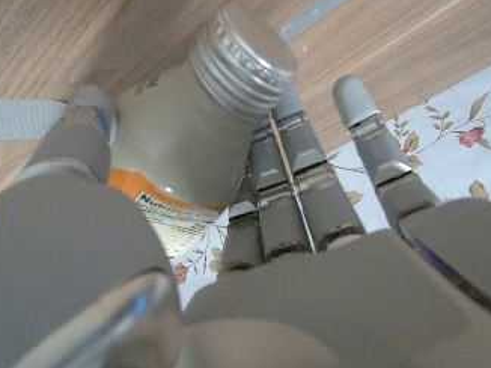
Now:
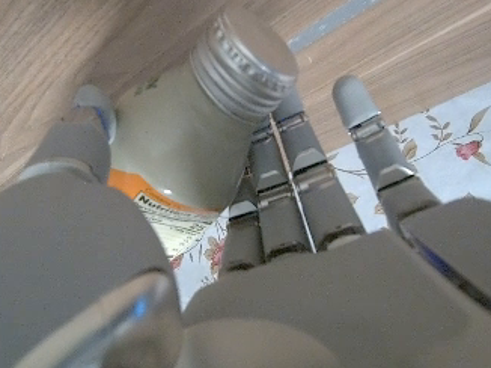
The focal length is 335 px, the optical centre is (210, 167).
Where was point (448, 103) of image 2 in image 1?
[446, 92]
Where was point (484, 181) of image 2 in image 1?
[490, 167]
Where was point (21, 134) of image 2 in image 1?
[16, 142]
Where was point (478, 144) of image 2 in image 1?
[480, 130]
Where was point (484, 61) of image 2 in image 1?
[479, 44]
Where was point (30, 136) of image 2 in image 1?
[25, 143]
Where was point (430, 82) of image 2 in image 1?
[426, 69]
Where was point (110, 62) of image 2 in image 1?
[103, 58]
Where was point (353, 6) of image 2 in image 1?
out of view
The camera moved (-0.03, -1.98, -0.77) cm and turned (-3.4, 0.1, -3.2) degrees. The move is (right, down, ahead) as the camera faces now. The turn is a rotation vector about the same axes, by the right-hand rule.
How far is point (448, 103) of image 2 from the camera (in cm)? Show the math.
Same point in image 1: (446, 92)
Lens distortion: small, but non-square pixels can throw off triangulation
Depth by eye ≈ 42.8 cm
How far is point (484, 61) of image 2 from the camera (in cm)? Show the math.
Same point in image 1: (479, 44)
Lens distortion: small, but non-square pixels can throw off triangulation
Depth by eye ≈ 35.7 cm
